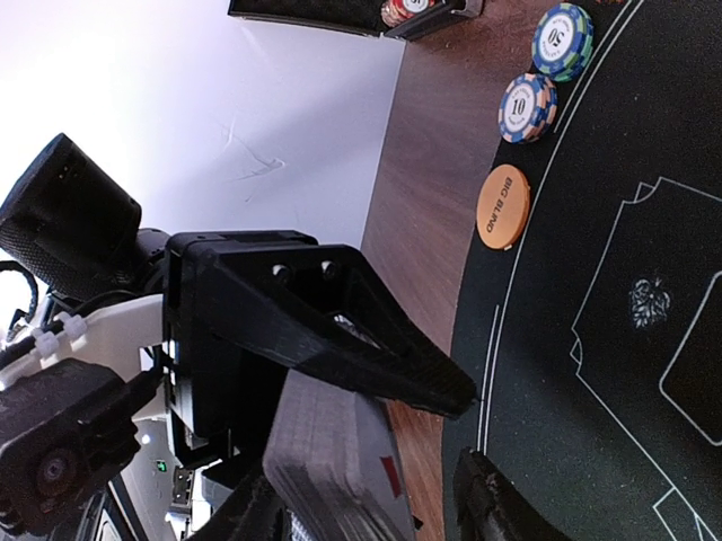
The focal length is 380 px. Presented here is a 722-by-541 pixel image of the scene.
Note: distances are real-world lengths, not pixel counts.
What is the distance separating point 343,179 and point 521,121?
0.38m

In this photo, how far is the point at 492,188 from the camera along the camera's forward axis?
0.21 meters

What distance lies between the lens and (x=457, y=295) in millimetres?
259

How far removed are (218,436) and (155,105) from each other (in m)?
0.50

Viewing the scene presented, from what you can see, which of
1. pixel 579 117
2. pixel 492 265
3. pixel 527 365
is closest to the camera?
pixel 579 117

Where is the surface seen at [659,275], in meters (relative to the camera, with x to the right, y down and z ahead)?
(0.102, 0.003, 0.107)

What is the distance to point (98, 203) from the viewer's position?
0.14m

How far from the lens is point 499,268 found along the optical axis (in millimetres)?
209

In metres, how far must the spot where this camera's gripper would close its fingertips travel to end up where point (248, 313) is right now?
0.06

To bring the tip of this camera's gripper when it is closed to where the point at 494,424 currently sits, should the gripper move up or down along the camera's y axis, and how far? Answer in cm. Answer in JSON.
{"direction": "down", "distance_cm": 3.2}

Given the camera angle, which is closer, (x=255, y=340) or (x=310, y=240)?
(x=255, y=340)

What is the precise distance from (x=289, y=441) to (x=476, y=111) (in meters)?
0.25

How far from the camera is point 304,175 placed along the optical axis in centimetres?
53.1

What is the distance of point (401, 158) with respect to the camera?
0.41 metres

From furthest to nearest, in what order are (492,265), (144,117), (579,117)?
(144,117) > (492,265) > (579,117)

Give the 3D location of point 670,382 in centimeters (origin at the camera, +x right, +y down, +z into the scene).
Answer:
(10.1, 3.9, 9.6)

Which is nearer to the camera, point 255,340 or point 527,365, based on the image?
point 255,340

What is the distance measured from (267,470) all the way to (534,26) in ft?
0.83

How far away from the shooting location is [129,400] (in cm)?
9.0

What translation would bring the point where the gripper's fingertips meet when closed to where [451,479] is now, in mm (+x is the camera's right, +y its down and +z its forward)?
(54, 84, 127)

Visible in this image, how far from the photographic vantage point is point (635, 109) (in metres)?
0.12

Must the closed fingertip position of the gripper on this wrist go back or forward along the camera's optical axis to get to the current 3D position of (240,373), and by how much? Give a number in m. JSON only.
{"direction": "forward", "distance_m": 0.038}

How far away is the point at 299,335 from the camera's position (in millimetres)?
97

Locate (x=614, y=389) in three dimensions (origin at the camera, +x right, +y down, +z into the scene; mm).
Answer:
(94, 47, 120)

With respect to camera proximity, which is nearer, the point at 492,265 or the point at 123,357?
the point at 123,357

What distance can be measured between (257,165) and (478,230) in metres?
0.39
